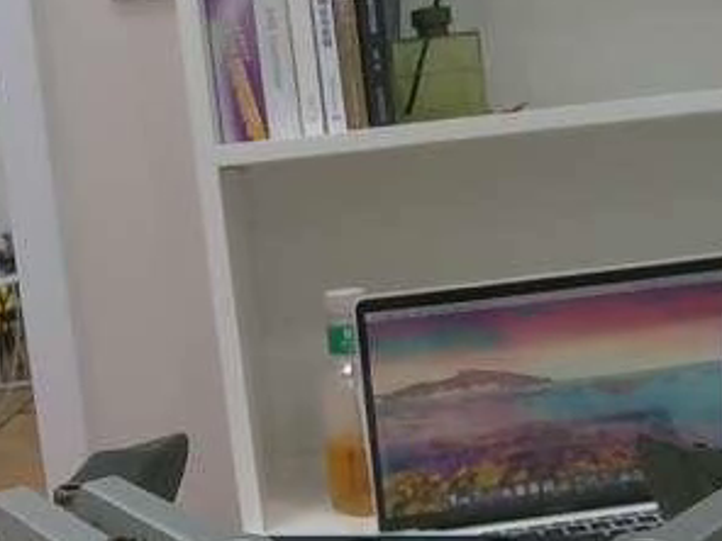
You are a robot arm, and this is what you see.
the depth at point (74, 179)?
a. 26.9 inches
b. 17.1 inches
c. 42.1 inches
c
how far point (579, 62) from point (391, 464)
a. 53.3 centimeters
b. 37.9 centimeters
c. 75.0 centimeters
a
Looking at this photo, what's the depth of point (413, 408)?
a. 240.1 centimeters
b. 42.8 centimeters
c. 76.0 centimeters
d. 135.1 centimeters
c
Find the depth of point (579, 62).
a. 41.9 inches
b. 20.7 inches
a
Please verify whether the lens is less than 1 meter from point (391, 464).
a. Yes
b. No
a
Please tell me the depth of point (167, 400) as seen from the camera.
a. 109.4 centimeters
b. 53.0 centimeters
a
